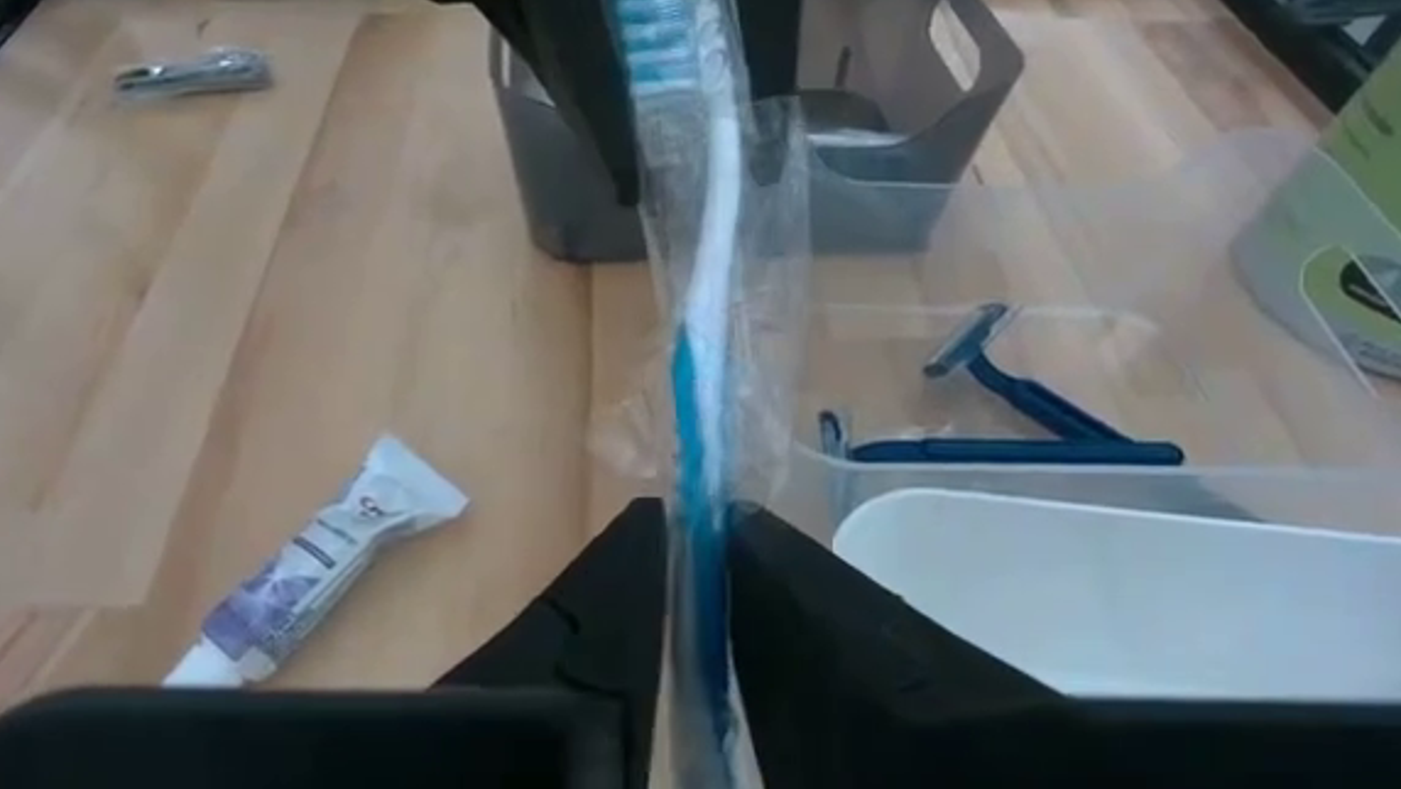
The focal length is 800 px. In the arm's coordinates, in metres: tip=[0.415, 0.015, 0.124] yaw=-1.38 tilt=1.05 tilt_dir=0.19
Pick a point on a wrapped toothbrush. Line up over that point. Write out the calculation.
Wrapped toothbrush: at (682, 317)
Going straight down, the gripper lands at: (709, 530)
Offset right in the image ≈ -0.004 m
Offset up in the image ≈ 0.022 m
Image right, in the arm's axes = (cos(yaw), sin(yaw)) = (cos(-1.38), sin(-1.38)) = (0.190, -0.982)
Image up, in the arm's axes = (-sin(yaw), cos(yaw)) = (0.982, 0.190)
Move = offset right × image right + offset up × image up = -0.004 × (0.190, -0.982) + 0.022 × (0.982, 0.190) = (0.021, 0.008) m
New position = tip + move = (0.415, 0.015) + (0.021, 0.008) = (0.436, 0.023) m
Distance to move = √(0.021² + 0.008²) = 0.022 m
Lined up before moving (within 0.02 m)? 0.022 ≥ 0.02, so no
